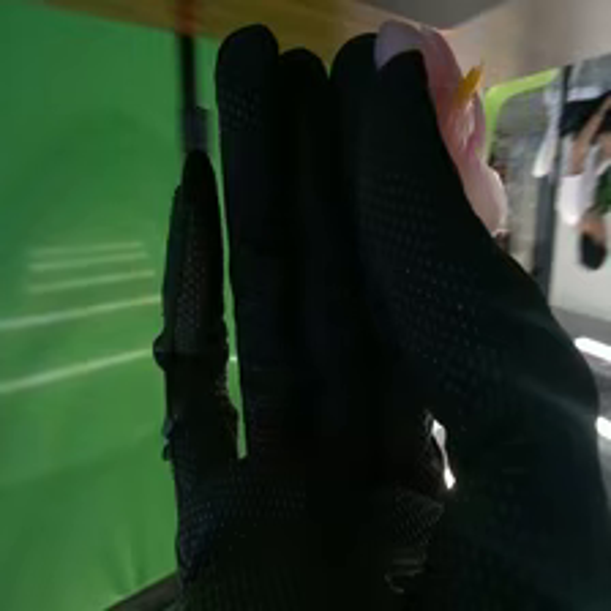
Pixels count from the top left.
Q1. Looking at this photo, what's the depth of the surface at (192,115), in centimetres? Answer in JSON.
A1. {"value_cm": 34.9}

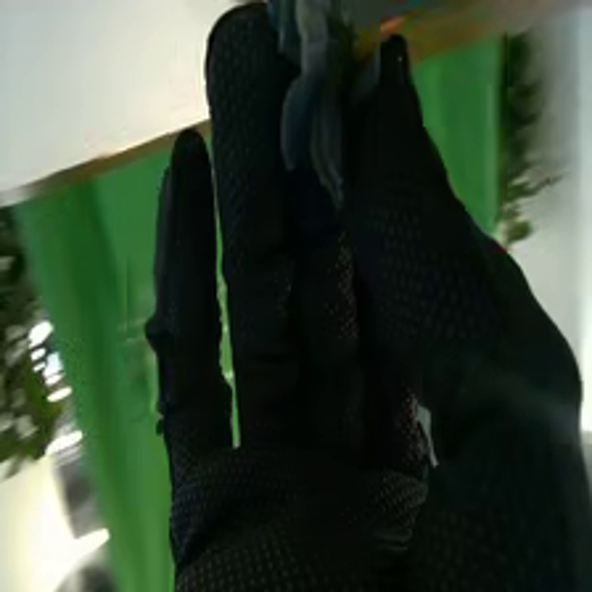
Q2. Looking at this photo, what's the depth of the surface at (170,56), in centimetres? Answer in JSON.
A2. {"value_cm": 18.6}

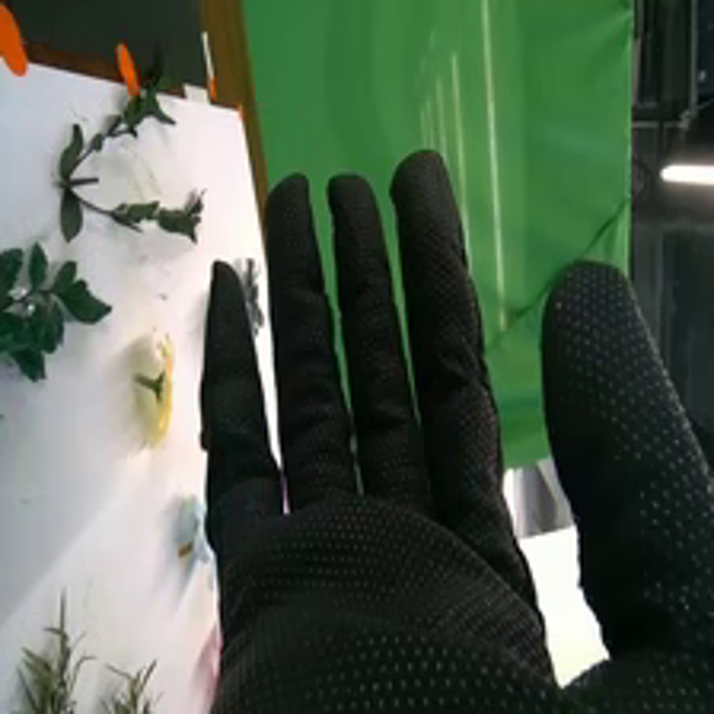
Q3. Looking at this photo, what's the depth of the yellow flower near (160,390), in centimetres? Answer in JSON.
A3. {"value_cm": 24.2}

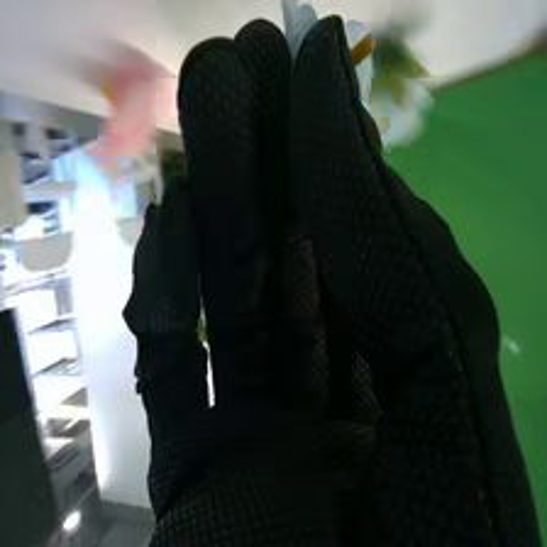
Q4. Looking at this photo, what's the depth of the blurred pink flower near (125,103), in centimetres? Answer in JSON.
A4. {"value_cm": 12.8}

